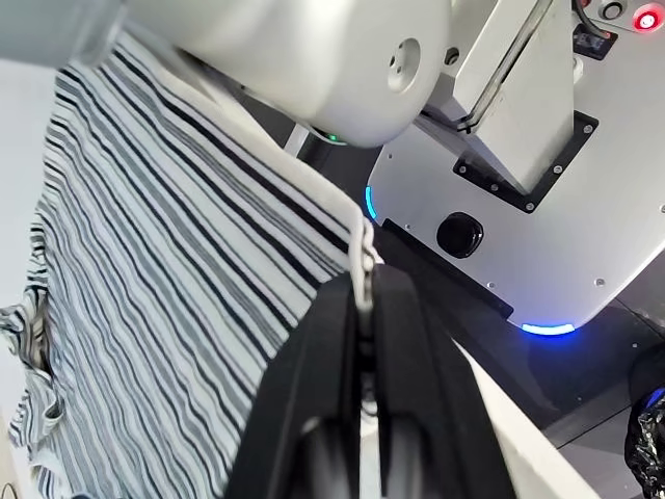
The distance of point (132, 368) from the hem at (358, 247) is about 209 millimetres.
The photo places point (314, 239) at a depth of 104 millimetres.
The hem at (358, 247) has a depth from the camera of 86 millimetres.
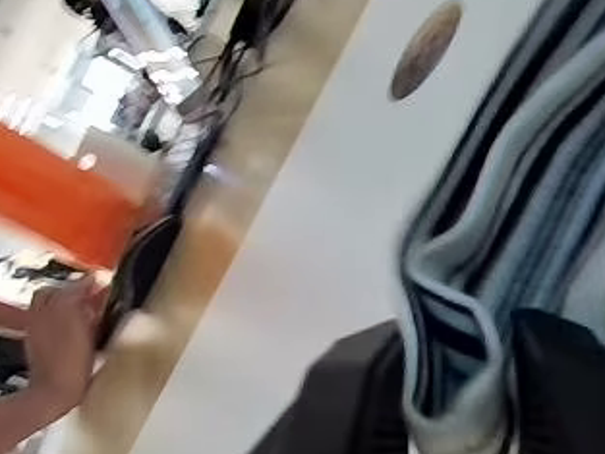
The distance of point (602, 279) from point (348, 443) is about 65 millimetres.
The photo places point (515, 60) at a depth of 160 millimetres.
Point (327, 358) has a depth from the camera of 78 millimetres.
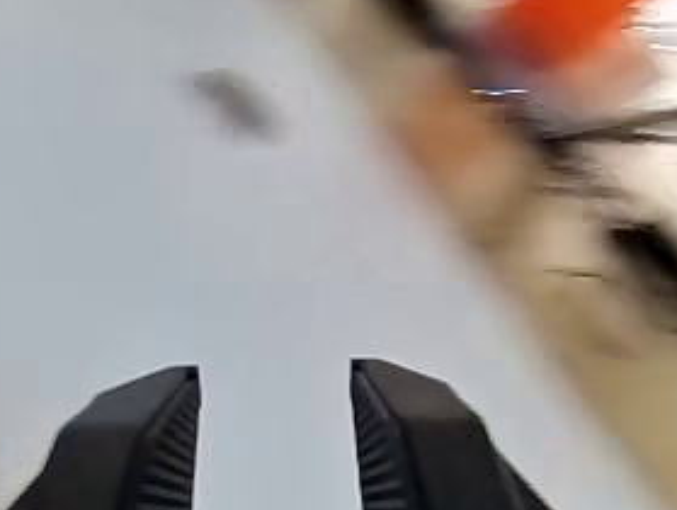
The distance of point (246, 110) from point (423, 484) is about 313 millimetres.
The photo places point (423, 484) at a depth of 69 millimetres.
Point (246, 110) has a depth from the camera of 363 millimetres.
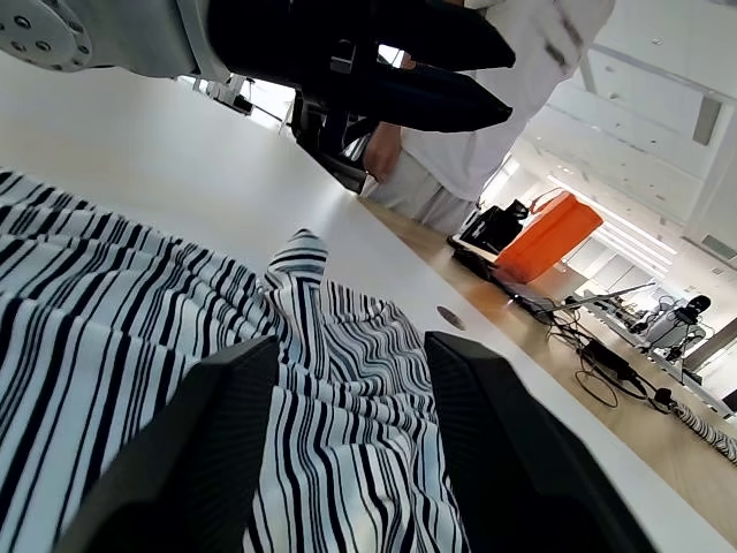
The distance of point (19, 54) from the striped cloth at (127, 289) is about 121 millimetres.
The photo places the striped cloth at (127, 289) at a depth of 186 millimetres.
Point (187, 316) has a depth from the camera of 192 millimetres.
